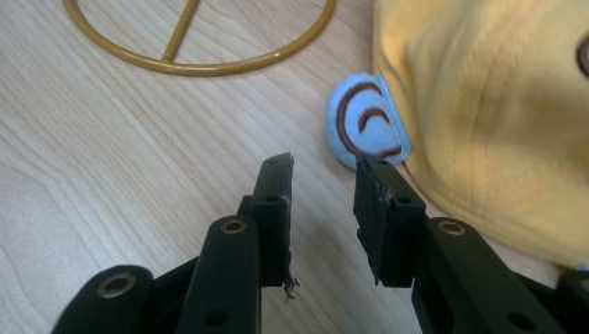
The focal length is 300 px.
(1) Ranking point (235, 251) and point (364, 311) by distance from the camera, which comes out farther?
Solution: Looks like point (364, 311).
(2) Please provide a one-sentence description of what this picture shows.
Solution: A black two-fingered gripper is held open above a light wood-grain surface, near a yellow fabric item with a light blue ear-like flap and a curved golden-brown rod.
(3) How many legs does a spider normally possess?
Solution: Eight legs.
(4) What's the depth to point (504, 148)? No need to be exact.
Solution: It's 110 mm away.
(5) Please tell me the depth of point (570, 305) as seen from the camera. No need to be exact.
Solution: Approximately 56 mm.
(6) The light blue ear located at (368, 121) vs point (65, 52): is the first one nearer the camera?
Solution: yes
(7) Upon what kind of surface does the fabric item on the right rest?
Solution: The fabric item rests on a light wood-grain surface.
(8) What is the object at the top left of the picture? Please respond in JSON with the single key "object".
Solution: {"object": "curved golden-brown rod with a straight spoke joined to it"}
